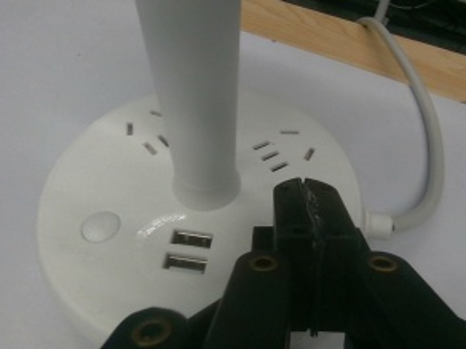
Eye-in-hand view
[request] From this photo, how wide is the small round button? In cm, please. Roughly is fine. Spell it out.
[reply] one centimetre
